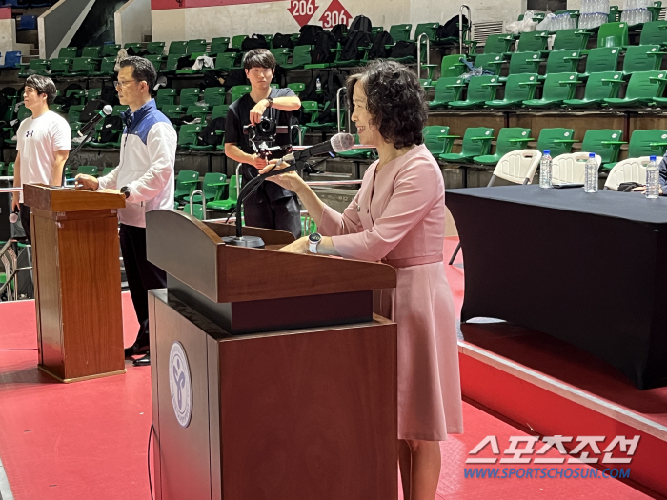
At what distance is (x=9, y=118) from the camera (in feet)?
39.0

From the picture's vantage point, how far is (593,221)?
2.59 metres

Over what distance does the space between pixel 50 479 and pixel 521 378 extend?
5.34ft

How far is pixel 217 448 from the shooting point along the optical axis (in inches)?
54.1

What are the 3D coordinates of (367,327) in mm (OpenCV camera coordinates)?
(64, 146, 1448)

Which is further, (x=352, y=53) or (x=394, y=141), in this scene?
(x=352, y=53)

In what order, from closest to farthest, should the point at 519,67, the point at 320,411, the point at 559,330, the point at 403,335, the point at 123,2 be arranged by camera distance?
the point at 320,411 → the point at 403,335 → the point at 559,330 → the point at 519,67 → the point at 123,2

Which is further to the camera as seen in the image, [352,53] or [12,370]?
[352,53]

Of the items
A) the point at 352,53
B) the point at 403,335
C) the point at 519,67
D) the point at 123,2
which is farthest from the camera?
the point at 123,2

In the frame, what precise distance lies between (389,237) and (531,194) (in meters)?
1.72

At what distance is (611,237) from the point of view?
8.26 ft

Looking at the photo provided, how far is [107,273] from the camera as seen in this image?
3.28 metres

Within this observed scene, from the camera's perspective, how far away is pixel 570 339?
9.20 ft

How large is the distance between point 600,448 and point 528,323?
718 millimetres

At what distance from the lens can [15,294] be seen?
5621mm

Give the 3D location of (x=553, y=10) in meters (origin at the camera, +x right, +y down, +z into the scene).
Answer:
(2.99, -3.25, 10.38)

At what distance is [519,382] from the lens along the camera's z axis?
2.79 meters

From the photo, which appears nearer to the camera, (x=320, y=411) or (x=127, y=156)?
(x=320, y=411)

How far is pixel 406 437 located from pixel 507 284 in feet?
5.19

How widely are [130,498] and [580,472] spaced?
135 cm

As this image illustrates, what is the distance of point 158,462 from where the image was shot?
5.93 feet

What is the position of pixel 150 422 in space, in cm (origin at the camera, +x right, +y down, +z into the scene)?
(-67, 63, 278)

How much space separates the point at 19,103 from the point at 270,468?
11.7 meters
